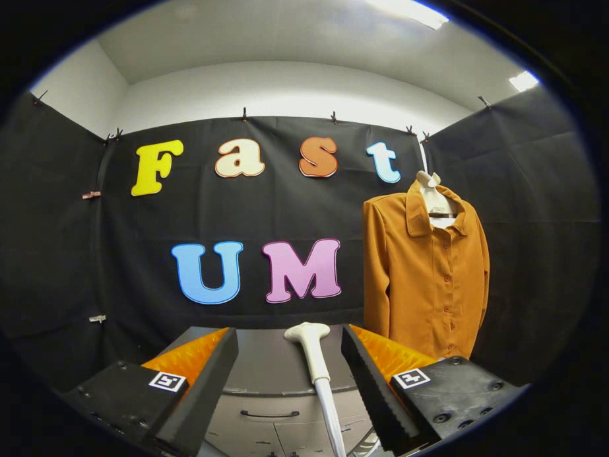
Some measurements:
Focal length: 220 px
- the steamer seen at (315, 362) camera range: 349 mm
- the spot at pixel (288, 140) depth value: 1055 mm
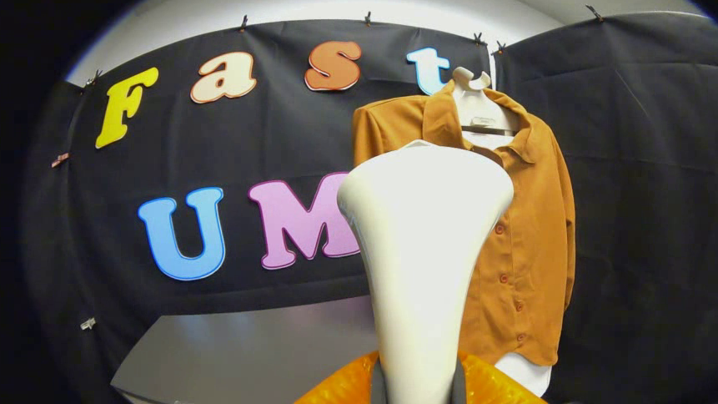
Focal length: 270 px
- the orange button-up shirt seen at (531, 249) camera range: 422 mm
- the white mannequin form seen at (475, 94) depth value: 449 mm
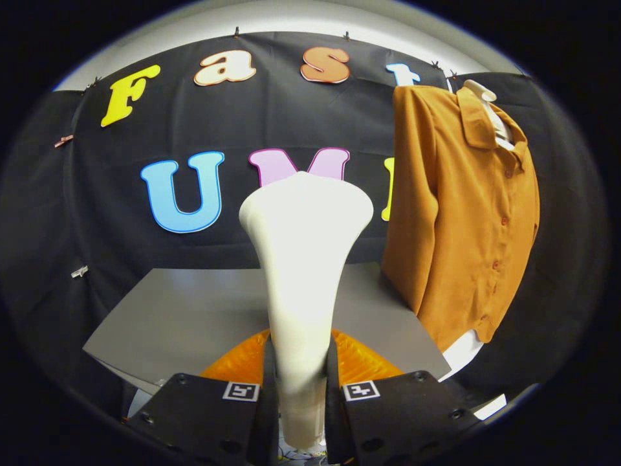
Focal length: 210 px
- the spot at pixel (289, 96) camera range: 635 mm
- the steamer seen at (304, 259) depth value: 119 mm
